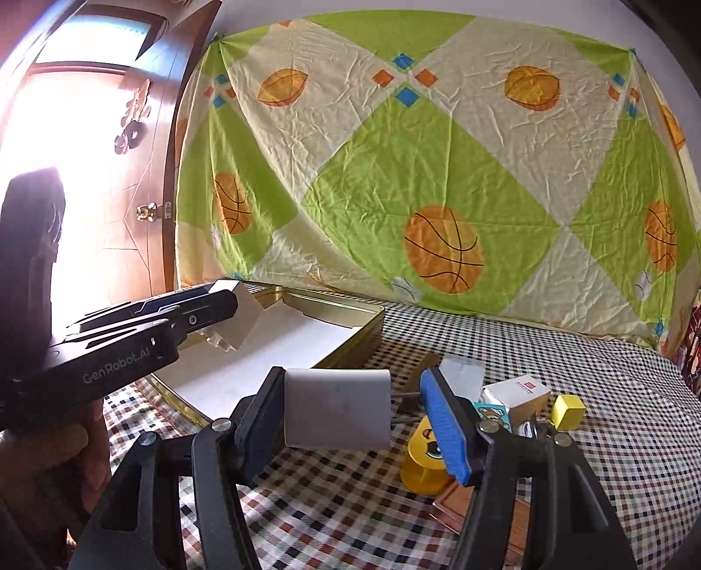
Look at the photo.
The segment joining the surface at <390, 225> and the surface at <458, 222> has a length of 12.6 centimeters.
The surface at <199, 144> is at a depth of 57.9 centimeters.
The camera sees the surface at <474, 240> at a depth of 44.3 centimeters.
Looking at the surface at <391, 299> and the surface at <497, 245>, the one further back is the surface at <391, 299>.
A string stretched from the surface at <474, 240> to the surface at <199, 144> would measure 75.4 centimeters.
